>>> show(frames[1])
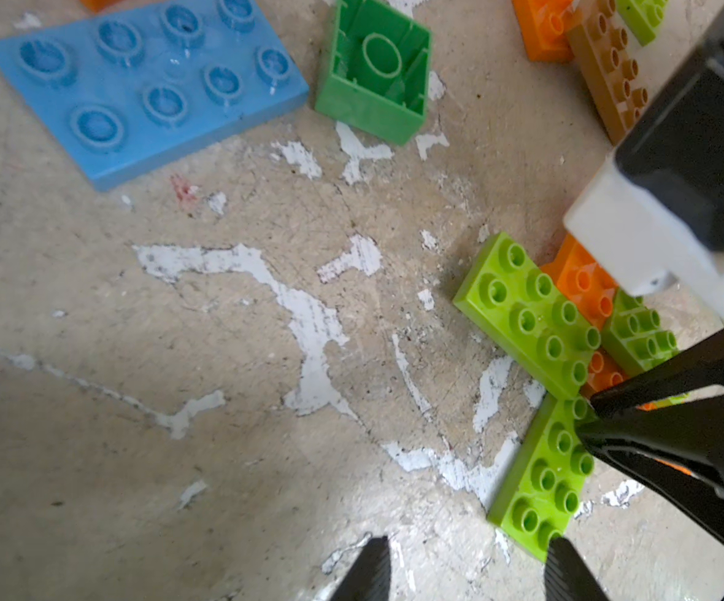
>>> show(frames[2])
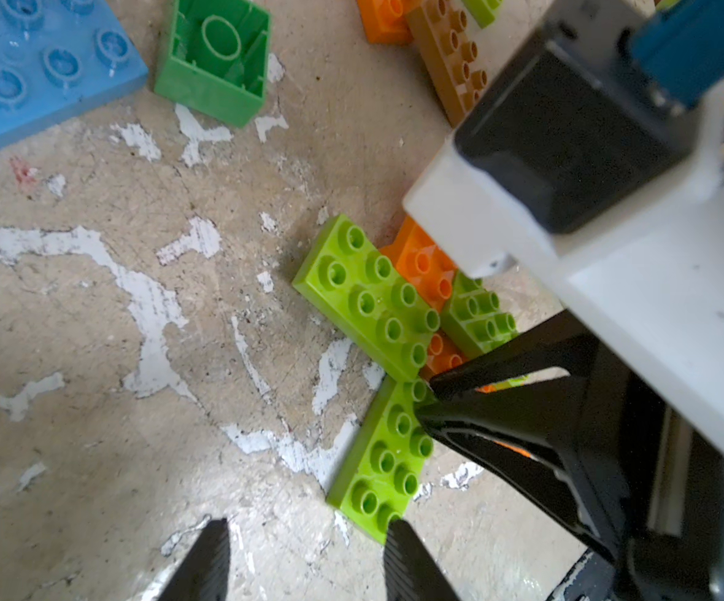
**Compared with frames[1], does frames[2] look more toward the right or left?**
right

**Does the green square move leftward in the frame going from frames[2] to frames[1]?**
no

